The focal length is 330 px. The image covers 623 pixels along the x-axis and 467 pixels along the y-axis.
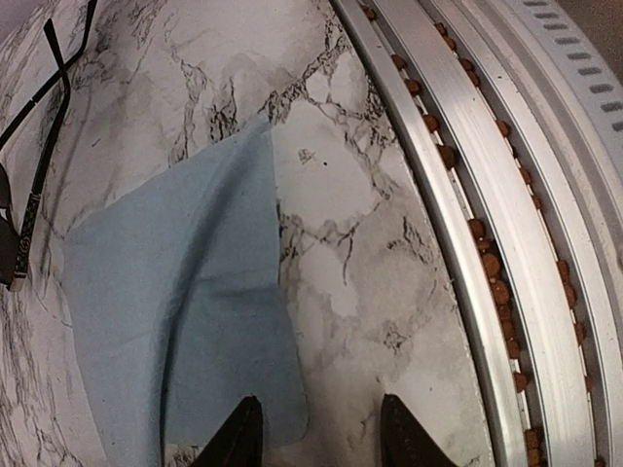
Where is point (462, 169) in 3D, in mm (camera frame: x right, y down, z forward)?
(56, -27, 116)

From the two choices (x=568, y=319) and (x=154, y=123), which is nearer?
(x=568, y=319)

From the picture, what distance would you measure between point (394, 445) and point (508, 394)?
0.051m

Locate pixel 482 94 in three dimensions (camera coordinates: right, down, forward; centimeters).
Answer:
(7.2, -6.4, 12.3)

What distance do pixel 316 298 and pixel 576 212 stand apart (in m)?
0.107

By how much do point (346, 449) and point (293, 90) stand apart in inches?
5.67

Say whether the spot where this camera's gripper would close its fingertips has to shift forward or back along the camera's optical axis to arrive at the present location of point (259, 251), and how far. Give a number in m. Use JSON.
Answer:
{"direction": "forward", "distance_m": 0.028}

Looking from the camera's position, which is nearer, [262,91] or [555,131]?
[555,131]

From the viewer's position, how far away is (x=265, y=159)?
0.129 meters

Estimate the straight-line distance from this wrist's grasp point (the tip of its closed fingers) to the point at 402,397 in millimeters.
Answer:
28

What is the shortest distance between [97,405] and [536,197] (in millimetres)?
216

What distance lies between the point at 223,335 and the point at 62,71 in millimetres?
167

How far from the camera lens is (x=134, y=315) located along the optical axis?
126 millimetres

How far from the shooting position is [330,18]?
0.140 metres

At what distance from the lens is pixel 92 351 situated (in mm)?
128

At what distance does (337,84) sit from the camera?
0.130 metres

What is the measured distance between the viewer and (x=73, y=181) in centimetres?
15.5

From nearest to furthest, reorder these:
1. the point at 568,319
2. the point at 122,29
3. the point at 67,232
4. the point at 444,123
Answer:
the point at 568,319 < the point at 444,123 < the point at 67,232 < the point at 122,29

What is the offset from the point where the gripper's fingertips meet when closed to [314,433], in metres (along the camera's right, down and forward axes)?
(-0.002, 0.015, 0.009)

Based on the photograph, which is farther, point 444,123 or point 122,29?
point 122,29

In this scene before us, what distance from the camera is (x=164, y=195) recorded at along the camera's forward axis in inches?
5.35

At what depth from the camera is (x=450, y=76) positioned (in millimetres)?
124

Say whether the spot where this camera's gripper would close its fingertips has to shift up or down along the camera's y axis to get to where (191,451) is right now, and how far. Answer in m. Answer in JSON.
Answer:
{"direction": "down", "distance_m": 0.033}

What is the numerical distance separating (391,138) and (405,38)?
0.197 ft

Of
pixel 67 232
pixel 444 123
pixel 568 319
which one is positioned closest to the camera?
pixel 568 319

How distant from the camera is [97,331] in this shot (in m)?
0.130

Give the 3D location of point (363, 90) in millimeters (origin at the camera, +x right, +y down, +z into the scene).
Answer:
(19, -62, 126)
